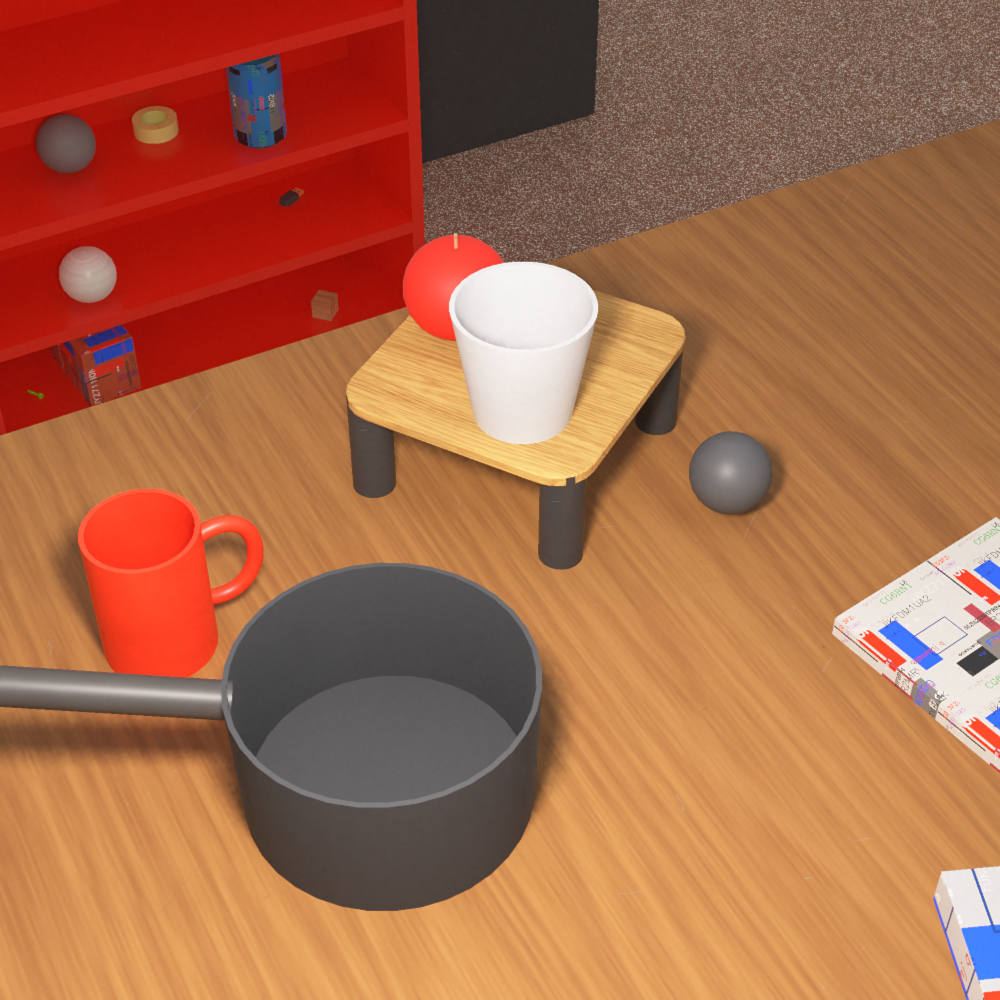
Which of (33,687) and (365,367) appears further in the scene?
(365,367)

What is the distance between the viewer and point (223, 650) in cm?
108.3

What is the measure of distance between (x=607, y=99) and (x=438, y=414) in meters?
1.763

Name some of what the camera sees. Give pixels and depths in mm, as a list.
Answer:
- cup (523, 320): 1115 mm
- pot (359, 729): 1033 mm

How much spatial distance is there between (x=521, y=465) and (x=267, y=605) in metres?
0.192

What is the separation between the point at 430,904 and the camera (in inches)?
37.47

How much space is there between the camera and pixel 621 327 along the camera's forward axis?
118.2 cm

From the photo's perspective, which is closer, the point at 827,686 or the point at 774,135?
the point at 827,686

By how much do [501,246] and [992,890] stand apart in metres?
1.681

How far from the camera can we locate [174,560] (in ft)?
3.293

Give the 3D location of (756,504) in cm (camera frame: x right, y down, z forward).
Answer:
(16.6, 0.3, 114.9)

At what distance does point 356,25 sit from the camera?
2.028 m

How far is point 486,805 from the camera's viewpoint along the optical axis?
91.6 centimetres

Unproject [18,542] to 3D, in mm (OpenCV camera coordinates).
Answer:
(-311, 27, 1150)

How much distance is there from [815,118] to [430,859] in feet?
6.684

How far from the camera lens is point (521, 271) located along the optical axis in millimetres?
1096

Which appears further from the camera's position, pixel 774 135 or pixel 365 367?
pixel 774 135

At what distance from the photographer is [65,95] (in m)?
1.903
